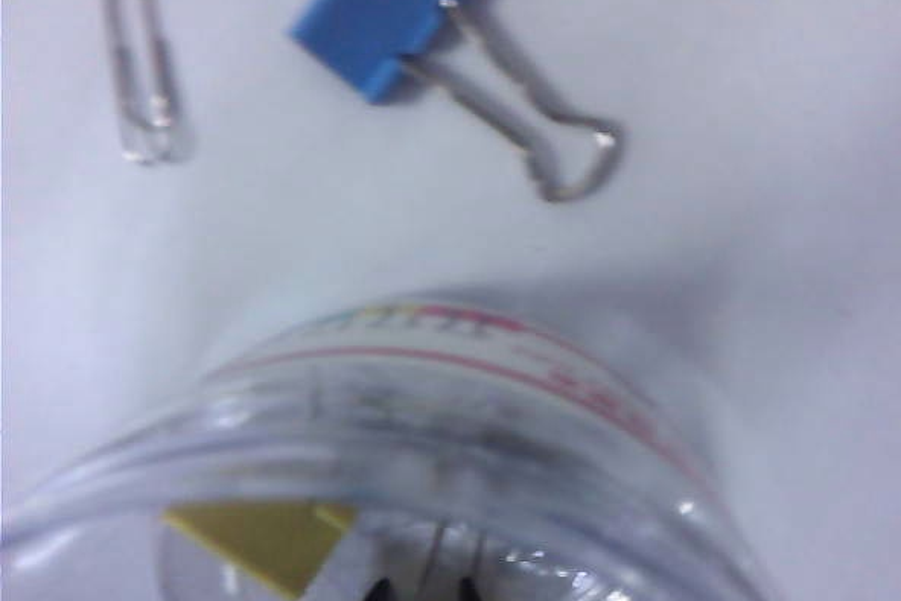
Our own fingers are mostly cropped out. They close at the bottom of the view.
Figure out if the end effector must move up or down in its own image frame to point at the paperclip near 146,107.
=> up
how far left-right is the paperclip near 146,107 relative to the hand
=> 4.7 cm left
Camera distance of the paperclip near 146,107?
=> 11.0 cm
